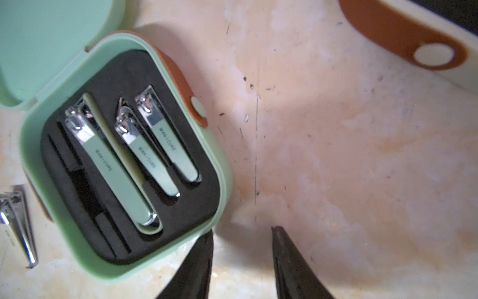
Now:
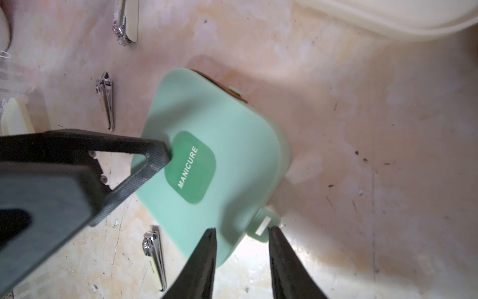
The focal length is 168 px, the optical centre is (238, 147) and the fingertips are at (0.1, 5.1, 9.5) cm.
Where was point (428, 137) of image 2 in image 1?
[299, 63]
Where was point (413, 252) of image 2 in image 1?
[284, 171]
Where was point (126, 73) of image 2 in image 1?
out of view
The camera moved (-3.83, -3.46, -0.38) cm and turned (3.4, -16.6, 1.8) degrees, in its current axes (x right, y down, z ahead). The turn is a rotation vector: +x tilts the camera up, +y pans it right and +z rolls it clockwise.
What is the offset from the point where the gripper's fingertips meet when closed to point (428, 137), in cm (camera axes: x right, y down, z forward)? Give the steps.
Same point in image 1: (299, 63)
Lens distortion: small
Corrected for the turn = (299, 63) rotated by (-3.4, 16.6, -1.8) degrees = (356, 60)
Disparity in y = 60 - 137 = -77 px
Pixels from centre = 60 - 147 = -87 px
Depth = (focal length * move down - pixels from centre * move ahead) / disparity = (168 * (-3.46) - (-87) * (-0.38)) / (-77) = (-581.28 - 33.06) / (-77) = -614.34 / (-77) = 8.0 cm
Right of the camera = (x - centre x) * depth / focal length = (428 - 238) * 8.0 / 168 = 9.0 cm
Down from the camera = (y - centre y) * depth / focal length = (137 - 147) * 8.0 / 168 = -0.5 cm
From the fingertips = (right, down, depth) - fingertips = (9.0, -0.5, 8.0) - (0.1, 5.1, 9.5) = (8.9, -5.6, -1.5) cm
Between the fingers? no
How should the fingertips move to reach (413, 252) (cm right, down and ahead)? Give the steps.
Same point in image 1: (284, 171)
Lens distortion: small
Corrected for the turn = (284, 171) rotated by (-3.4, 16.6, -1.8) degrees = (345, 183)
Disparity in y = 183 - 252 = -69 px
Pixels from centre = 183 - 147 = 36 px
Depth = (focal length * move down - pixels from centre * move ahead) / disparity = (168 * (-3.46) - 36 * (-0.38)) / (-69) = (-581.28 - (-13.68)) / (-69) = -567.6 / (-69) = 8.2 cm
Right of the camera ≈ 8.6 cm
Down from the camera ≈ 4.8 cm
From the fingertips = (right, down, depth) - fingertips = (8.6, 4.8, 8.2) - (0.1, 5.1, 9.5) = (8.5, -0.3, -1.3) cm
Between the fingers? no
